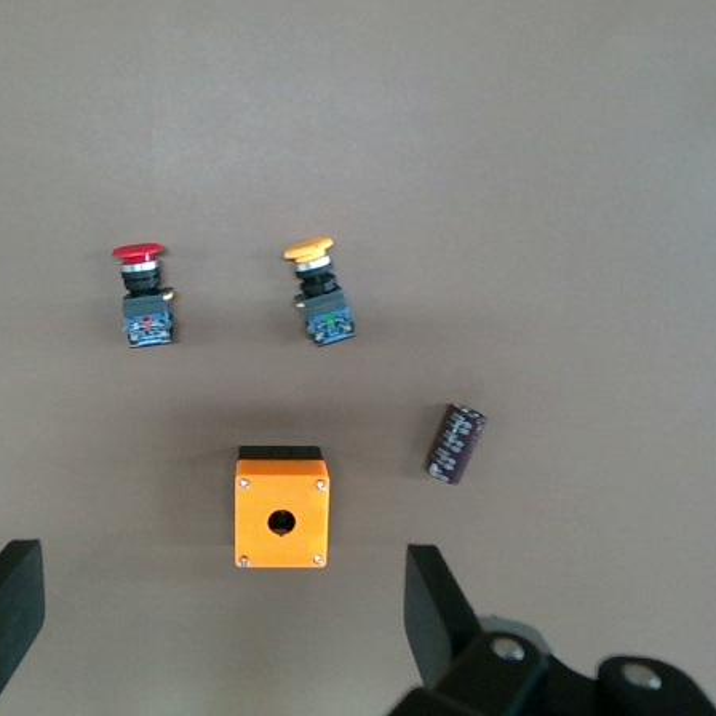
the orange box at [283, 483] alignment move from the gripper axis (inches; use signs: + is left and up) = -1, -4
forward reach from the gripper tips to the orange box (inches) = 12
